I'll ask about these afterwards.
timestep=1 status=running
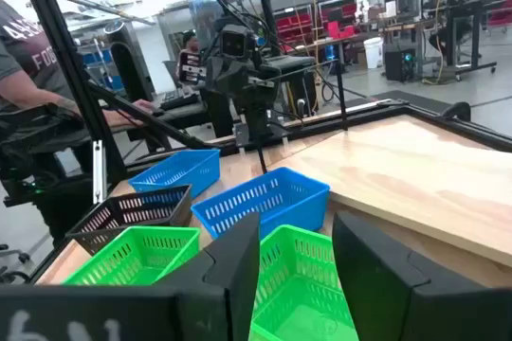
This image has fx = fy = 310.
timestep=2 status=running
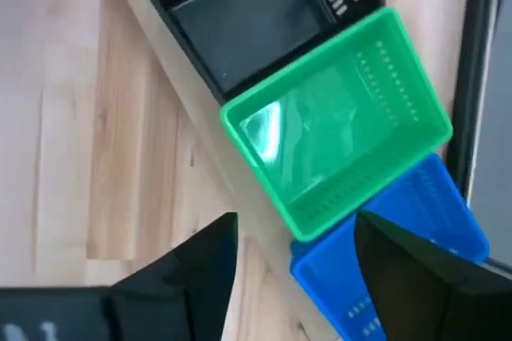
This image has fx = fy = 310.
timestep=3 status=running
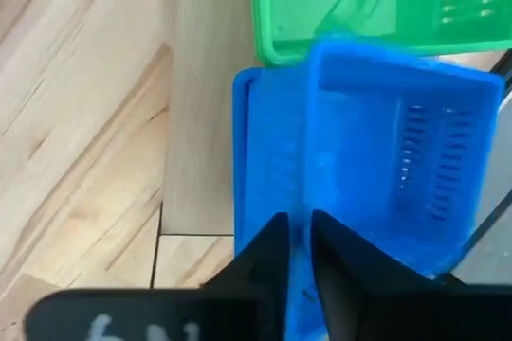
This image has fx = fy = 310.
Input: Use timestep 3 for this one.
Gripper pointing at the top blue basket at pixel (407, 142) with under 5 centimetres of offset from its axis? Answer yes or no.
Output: no
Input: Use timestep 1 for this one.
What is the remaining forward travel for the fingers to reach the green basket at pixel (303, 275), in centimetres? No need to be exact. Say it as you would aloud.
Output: sixteen centimetres
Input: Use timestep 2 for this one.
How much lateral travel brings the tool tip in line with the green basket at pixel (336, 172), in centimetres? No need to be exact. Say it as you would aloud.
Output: six centimetres right
